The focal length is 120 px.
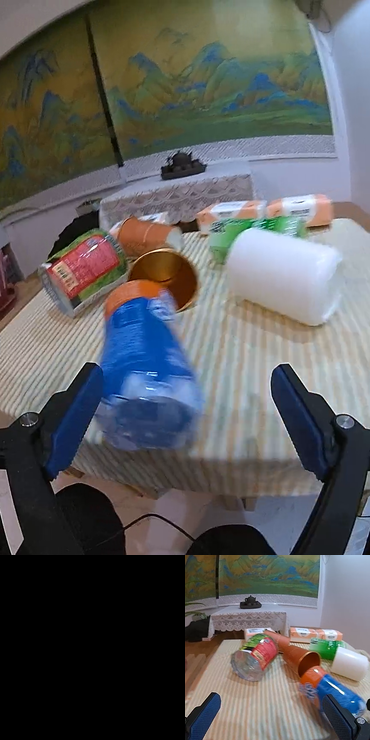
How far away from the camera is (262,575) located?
150.8 centimetres

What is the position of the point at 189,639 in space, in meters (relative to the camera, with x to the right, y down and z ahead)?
(-1.053, -0.119, 1.220)

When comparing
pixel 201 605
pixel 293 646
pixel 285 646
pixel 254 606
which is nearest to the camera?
pixel 293 646

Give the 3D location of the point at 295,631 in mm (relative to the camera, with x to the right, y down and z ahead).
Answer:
(69, -63, 476)

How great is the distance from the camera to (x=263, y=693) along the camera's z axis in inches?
9.50

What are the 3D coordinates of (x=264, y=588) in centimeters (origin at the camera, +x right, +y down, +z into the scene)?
(-17.1, -83.4, 160.4)

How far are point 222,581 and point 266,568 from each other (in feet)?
2.086

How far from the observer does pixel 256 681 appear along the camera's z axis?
274 mm

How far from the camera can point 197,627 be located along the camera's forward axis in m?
1.187

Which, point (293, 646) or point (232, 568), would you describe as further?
point (232, 568)

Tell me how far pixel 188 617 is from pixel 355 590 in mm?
2293

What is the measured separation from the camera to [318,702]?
0.183 m

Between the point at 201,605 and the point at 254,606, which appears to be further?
the point at 201,605

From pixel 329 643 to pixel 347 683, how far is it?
13.6 cm

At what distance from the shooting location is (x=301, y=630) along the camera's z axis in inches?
19.91

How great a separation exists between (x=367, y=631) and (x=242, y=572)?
1.671 meters

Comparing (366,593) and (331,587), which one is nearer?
(366,593)

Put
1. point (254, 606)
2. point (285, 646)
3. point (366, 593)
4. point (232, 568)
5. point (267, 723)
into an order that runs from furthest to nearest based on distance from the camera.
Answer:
point (232, 568) → point (254, 606) → point (366, 593) → point (285, 646) → point (267, 723)

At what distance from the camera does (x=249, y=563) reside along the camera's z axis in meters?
1.402

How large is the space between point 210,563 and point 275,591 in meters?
1.071

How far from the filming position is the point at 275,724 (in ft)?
0.580

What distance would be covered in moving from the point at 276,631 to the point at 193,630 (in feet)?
3.166

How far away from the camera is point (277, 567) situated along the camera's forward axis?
4.864 ft
